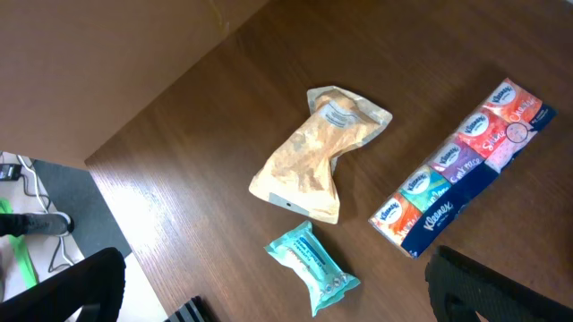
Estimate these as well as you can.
> Going from the top of the image toward the bottom, which do you get to later: the tan pouch or the teal packet at pixel (x=295, y=249)?
A) the teal packet
B) the tan pouch
A
> After rotating the image 180 degrees, would the tan pouch be shown higher than the teal packet at pixel (x=295, y=249)?
A) no
B) yes
A
